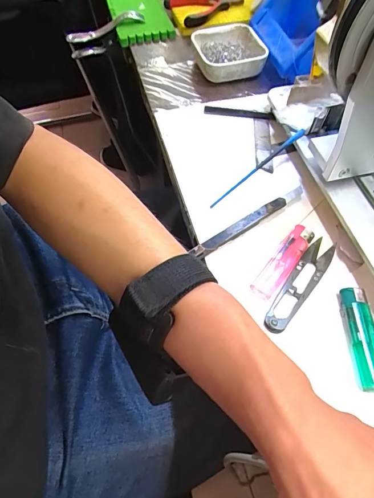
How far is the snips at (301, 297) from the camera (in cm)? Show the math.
Endpoints: (333, 244), (275, 333)
Physical size ≈ 8.9 cm
Apparent size = √((333 − 275)² + (333 − 244)²) = 106 px
Focal length ≈ 350 px
Distance from the camera = focal length × physical size / apparent size = 350 × 8.9 / 106 = 29.4 cm
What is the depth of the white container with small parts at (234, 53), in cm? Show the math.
Endpoints: (195, 62), (268, 49)
Physical size ≈ 9.5 cm
Apparent size = √((268 − 195)² + (62 − 49)²) = 74 px
Distance from the camera = focal length × physical size / apparent size = 350 × 9.5 / 74 = 44.9 cm
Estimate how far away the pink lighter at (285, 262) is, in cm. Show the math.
Endpoints: (307, 229), (259, 296)
Physical size ≈ 7.0 cm
Apparent size = √((307 − 259)² + (296 − 229)²) = 82 px
Distance from the camera = focal length × physical size / apparent size = 350 × 7.0 / 82 = 29.9 cm
